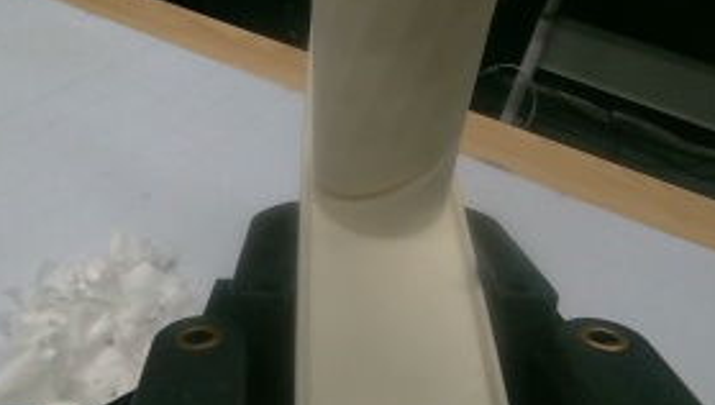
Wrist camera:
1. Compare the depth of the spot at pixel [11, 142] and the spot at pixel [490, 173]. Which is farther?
The farther one is the spot at pixel [490, 173].
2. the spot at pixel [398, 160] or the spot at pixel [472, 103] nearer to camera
The spot at pixel [398, 160].
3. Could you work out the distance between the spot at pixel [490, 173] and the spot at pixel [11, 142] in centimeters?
Looks like 29 cm.
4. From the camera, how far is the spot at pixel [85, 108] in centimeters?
Somewhere near 35 cm.
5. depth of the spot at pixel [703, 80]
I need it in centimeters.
I'd say 146 cm.
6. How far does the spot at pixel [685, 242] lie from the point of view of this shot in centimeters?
Around 34 cm.
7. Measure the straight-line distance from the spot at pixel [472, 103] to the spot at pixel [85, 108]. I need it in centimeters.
156 cm or so.
